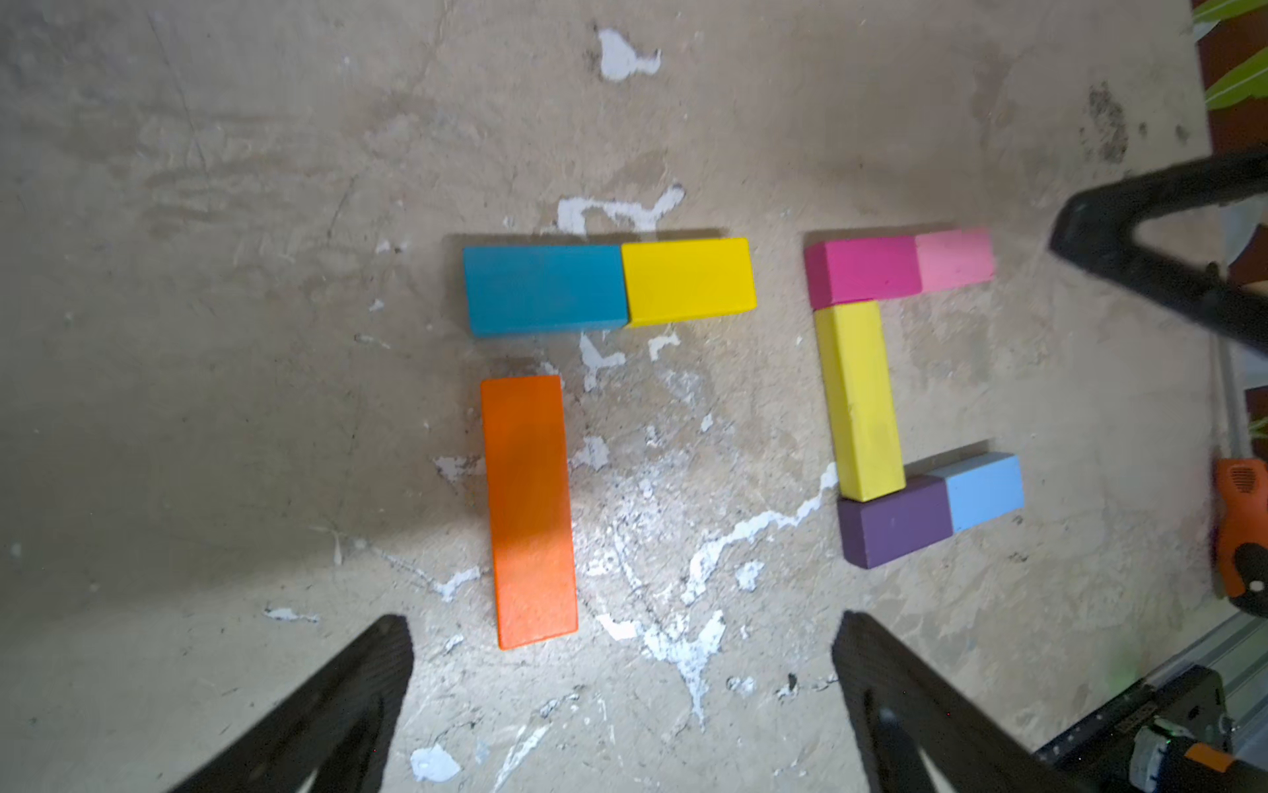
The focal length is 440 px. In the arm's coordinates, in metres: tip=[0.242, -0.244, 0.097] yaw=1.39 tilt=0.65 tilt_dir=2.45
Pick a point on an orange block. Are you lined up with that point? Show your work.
Orange block: at (526, 447)
Where the gripper would land if lowered vertically: (561, 554)
Gap right in the image ≈ -0.014 m
Gap up in the image ≈ 0.037 m
Image right, in the arm's axes = (cos(yaw), sin(yaw)) = (cos(1.39), sin(1.39)) = (0.180, 0.984)
Image up, in the arm's axes = (-sin(yaw), cos(yaw)) = (-0.984, 0.180)
Move = gap right · image right + gap up · image up = -0.014 · (0.180, 0.984) + 0.037 · (-0.984, 0.180) = (-0.039, -0.007) m
New position = tip + move = (0.242, -0.244) + (-0.039, -0.007) = (0.203, -0.251) m
Length of the move = √((-0.039)² + (-0.007)²) = 0.040 m
Lined up (within 0.02 m)? 0.040 ≥ 0.02, so no
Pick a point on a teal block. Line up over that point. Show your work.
Teal block: at (535, 287)
Where the gripper would land if lowered vertically: (561, 554)
Gap right in the image ≈ -0.012 m
Gap up in the image ≈ 0.091 m
Image right, in the arm's axes = (cos(yaw), sin(yaw)) = (cos(1.39), sin(1.39)) = (0.180, 0.984)
Image up, in the arm's axes = (-sin(yaw), cos(yaw)) = (-0.984, 0.180)
Move = gap right · image right + gap up · image up = -0.012 · (0.180, 0.984) + 0.091 · (-0.984, 0.180) = (-0.092, 0.005) m
New position = tip + move = (0.242, -0.244) + (-0.092, 0.005) = (0.150, -0.239) m
Length of the move = √((-0.092)² + 0.005²) = 0.092 m
Already lined up (within 0.02 m)? 0.092 ≥ 0.02, so no
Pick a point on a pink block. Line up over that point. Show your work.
Pink block: at (957, 260)
Where the gripper would land if lowered vertically: (561, 554)
Gap right in the image ≈ 0.214 m
Gap up in the image ≈ 0.129 m
Image right, in the arm's axes = (cos(yaw), sin(yaw)) = (cos(1.39), sin(1.39)) = (0.180, 0.984)
Image up, in the arm's axes = (-sin(yaw), cos(yaw)) = (-0.984, 0.180)
Move = gap right · image right + gap up · image up = 0.214 · (0.180, 0.984) + 0.129 · (-0.984, 0.180) = (-0.088, 0.234) m
New position = tip + move = (0.242, -0.244) + (-0.088, 0.234) = (0.154, -0.010) m
Length of the move = √((-0.088)² + 0.234²) = 0.250 m
Already lined up (within 0.02 m)? 0.250 ≥ 0.02, so no
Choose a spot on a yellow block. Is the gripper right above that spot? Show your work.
Yellow block: at (689, 279)
Where the gripper would land if lowered vertically: (561, 554)
Gap right in the image ≈ 0.052 m
Gap up in the image ≈ 0.101 m
Image right, in the arm's axes = (cos(yaw), sin(yaw)) = (cos(1.39), sin(1.39)) = (0.180, 0.984)
Image up, in the arm's axes = (-sin(yaw), cos(yaw)) = (-0.984, 0.180)
Move = gap right · image right + gap up · image up = 0.052 · (0.180, 0.984) + 0.101 · (-0.984, 0.180) = (-0.090, 0.069) m
New position = tip + move = (0.242, -0.244) + (-0.090, 0.069) = (0.152, -0.175) m
Length of the move = √((-0.090)² + 0.069²) = 0.113 m
Lined up (within 0.02 m)? 0.113 ≥ 0.02, so no
